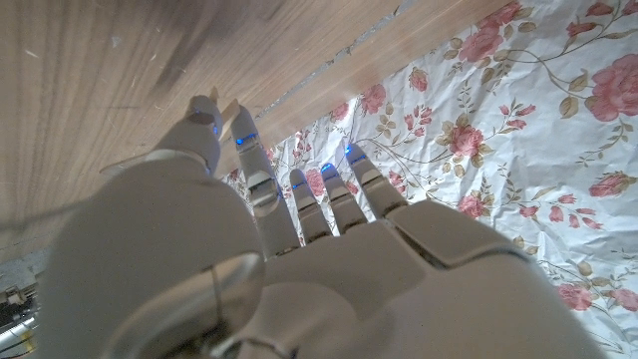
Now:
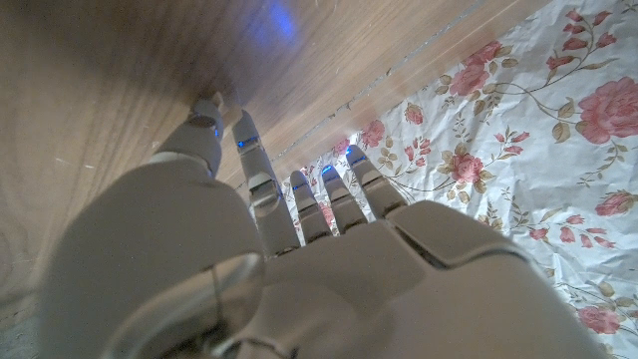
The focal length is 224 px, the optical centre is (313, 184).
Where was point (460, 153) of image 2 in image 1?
[461, 124]
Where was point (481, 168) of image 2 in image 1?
[481, 141]
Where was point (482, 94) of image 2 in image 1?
[493, 61]
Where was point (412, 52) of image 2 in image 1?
out of view
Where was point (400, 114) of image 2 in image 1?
[404, 79]
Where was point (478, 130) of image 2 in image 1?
[484, 100]
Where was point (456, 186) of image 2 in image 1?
[452, 159]
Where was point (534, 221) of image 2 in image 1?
[526, 199]
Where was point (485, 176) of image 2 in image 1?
[484, 149]
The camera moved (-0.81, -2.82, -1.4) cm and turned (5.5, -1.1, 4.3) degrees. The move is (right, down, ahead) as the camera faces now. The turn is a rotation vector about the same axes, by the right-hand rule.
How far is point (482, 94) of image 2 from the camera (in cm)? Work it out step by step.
In image 1: (493, 61)
Lens distortion: small, but non-square pixels can throw off triangulation
Depth: about 41.5 cm
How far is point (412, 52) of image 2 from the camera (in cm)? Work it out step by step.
In image 1: out of view, so can't triangulate
Depth: about 24.1 cm
